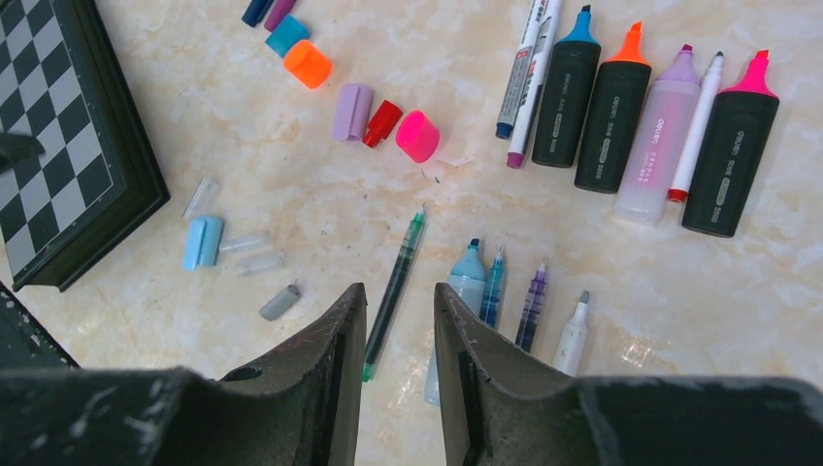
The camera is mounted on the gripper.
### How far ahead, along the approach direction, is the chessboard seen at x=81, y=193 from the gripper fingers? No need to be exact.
Around 7 in to go.

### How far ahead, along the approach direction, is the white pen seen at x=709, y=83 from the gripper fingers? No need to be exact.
Around 5 in to go.

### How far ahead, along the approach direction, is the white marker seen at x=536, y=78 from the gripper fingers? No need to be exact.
Around 6 in to go.

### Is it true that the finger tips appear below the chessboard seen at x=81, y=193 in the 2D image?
Yep.

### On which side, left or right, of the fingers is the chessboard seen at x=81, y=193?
Left for the chessboard seen at x=81, y=193.

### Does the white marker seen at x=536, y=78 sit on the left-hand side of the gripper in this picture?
nope

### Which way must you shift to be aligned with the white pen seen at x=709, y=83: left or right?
Right.

